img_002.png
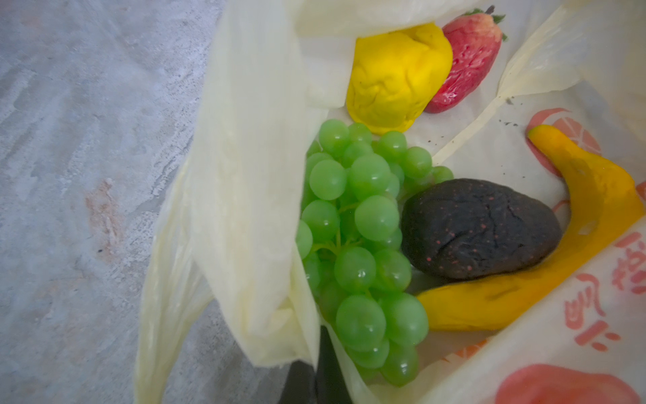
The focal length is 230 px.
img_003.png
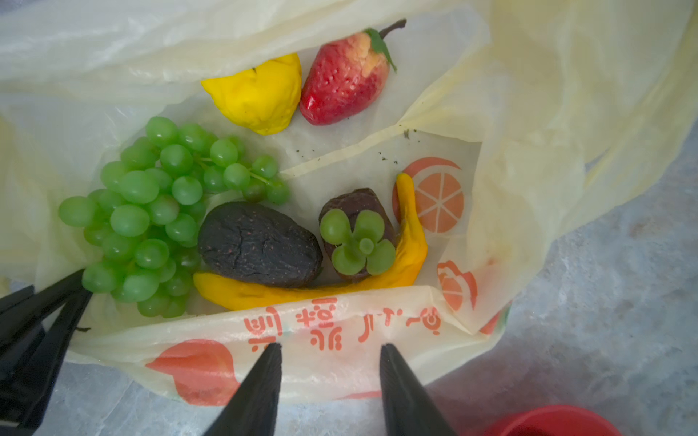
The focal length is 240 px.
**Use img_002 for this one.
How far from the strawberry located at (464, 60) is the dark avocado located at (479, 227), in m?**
0.123 m

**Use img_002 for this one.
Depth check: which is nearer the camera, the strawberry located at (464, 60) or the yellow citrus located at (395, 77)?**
the yellow citrus

